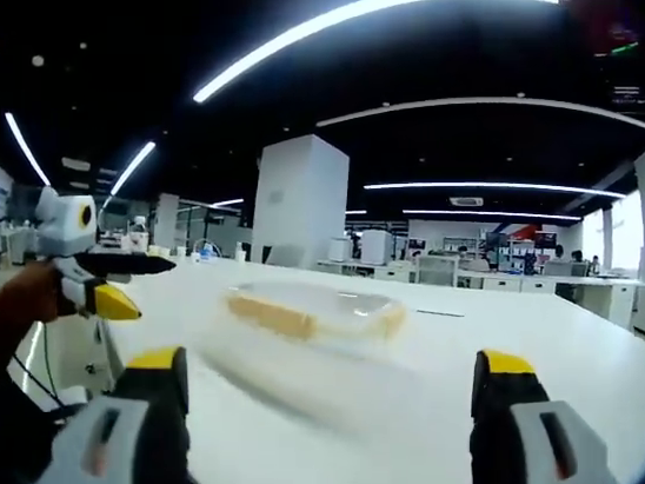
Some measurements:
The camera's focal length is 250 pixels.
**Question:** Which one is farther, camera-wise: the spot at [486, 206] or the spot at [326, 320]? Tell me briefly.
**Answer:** Probably the spot at [486, 206].

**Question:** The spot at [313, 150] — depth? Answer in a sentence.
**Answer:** I'd estimate 351 cm.

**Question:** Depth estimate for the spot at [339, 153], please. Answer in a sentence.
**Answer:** I'd say 406 cm.

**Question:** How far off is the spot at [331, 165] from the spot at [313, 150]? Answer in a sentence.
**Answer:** It's about 47 cm.

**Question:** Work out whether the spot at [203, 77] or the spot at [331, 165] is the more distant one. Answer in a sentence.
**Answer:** That's the spot at [331, 165].

